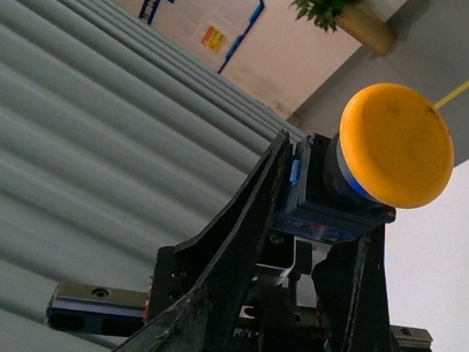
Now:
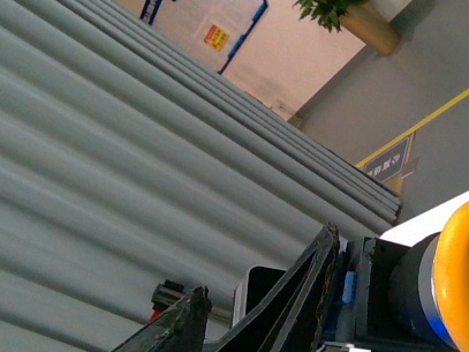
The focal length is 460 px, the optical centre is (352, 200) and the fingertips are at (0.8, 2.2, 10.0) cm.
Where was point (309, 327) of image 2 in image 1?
[265, 204]
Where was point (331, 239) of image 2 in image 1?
[282, 138]
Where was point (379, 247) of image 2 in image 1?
[317, 139]
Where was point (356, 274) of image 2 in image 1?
[300, 161]
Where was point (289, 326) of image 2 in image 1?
[249, 203]
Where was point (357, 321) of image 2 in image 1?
[299, 193]
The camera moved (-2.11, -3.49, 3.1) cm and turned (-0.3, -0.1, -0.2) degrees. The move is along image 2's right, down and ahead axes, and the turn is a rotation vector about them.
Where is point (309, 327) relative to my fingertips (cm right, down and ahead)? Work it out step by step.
In image 1: (265, 204)
Lens distortion: small
Without the rotation = (265, 204) rotated by (0.3, 0.1, 0.2) degrees = (266, 201)
Disparity in y = 201 - 327 = -126 px
Pixels from centre = 201 - 200 = 1 px
Depth = (focal length * move down - pixels from centre * move ahead) / disparity = (460 * (-3.49) - 1 * 3.1) / (-126) = (-1605.4 - 3.1) / (-126) = -1608.5 / (-126) = 12.8 cm
Right of the camera = (x - centre x) * depth / focal length = (309 - 352) * 12.8 / 460 = -1.2 cm
Down from the camera = (y - centre y) * depth / focal length = (327 - 200) * 12.8 / 460 = 3.5 cm
Offset = (right, down, depth) - fingertips = (-1.2, 3.5, 12.8) - (0.8, 2.2, 10.0) = (-2.0, 1.3, 2.8) cm
Between the fingers? no
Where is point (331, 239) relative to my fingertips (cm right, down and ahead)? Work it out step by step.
In image 1: (282, 138)
Lens distortion: small
Without the rotation = (282, 138) rotated by (0.3, 0.1, 0.2) degrees = (283, 135)
Disparity in y = 135 - 239 = -104 px
Pixels from centre = 135 - 200 = -65 px
Depth = (focal length * move down - pixels from centre * move ahead) / disparity = (460 * (-3.49) - (-65) * 3.1) / (-104) = (-1605.4 - (-201.5)) / (-104) = -1403.9 / (-104) = 13.5 cm
Right of the camera = (x - centre x) * depth / focal length = (331 - 352) * 13.5 / 460 = -0.6 cm
Down from the camera = (y - centre y) * depth / focal length = (239 - 200) * 13.5 / 460 = 1.1 cm
Offset = (right, down, depth) - fingertips = (-0.6, 1.1, 13.5) - (0.8, 2.2, 10.0) = (-1.4, -1.1, 3.5) cm
Between the fingers? no
